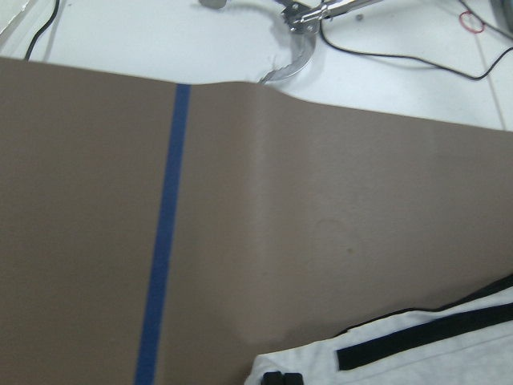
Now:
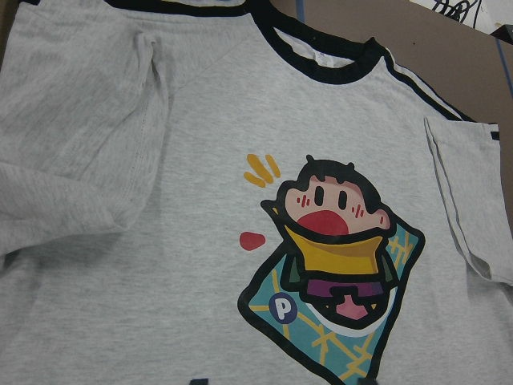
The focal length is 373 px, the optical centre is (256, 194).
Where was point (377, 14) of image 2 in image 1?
out of view
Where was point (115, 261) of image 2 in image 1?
out of view
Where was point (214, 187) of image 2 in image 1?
out of view
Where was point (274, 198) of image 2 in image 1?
out of view
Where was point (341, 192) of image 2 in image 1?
out of view
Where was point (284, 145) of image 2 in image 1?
out of view
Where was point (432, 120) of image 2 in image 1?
out of view
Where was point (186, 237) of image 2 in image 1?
out of view
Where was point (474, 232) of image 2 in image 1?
out of view
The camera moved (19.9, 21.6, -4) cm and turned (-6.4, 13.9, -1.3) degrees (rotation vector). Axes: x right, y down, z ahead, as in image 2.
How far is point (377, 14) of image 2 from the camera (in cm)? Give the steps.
In image 1: out of view, so can't triangulate
Depth by eye ≈ 49.2 cm
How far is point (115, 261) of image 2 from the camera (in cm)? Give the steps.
In image 1: out of view, so can't triangulate
Depth by eye ≈ 26.1 cm
